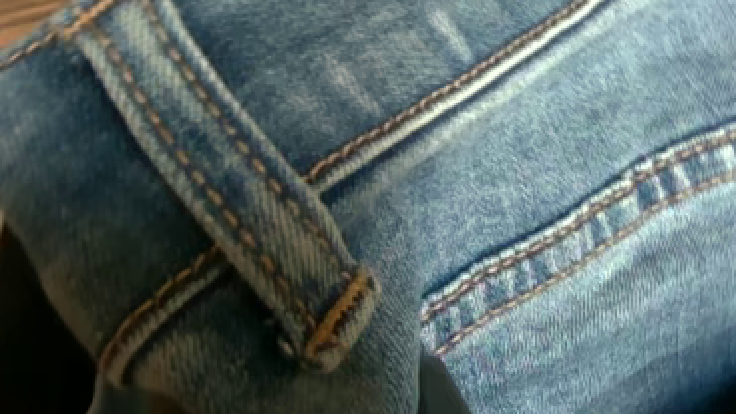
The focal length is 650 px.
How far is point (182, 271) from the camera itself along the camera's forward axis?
77 mm

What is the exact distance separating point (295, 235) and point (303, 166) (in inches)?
0.39

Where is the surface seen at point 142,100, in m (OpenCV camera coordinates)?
(-0.027, -0.013, 0.077)

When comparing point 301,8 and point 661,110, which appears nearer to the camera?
point 301,8

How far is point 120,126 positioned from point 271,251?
0.94 inches

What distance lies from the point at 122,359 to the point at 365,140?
4.1 centimetres

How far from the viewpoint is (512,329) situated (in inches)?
3.83

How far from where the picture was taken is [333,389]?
74 millimetres

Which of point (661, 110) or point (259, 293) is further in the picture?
point (661, 110)

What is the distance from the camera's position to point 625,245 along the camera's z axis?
106 millimetres

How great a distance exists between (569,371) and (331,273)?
0.155ft

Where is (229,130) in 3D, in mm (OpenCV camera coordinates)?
(-17, -9, 79)

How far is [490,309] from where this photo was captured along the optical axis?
96mm

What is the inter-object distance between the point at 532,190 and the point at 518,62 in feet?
0.07

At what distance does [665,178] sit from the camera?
0.11m

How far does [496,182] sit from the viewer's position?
0.10 metres

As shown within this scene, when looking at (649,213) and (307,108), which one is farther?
(649,213)

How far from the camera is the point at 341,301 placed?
0.08 metres

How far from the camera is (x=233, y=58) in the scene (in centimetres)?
8.3

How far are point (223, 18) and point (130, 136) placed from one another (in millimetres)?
20

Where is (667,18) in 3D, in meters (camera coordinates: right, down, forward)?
(0.054, -0.034, 0.113)
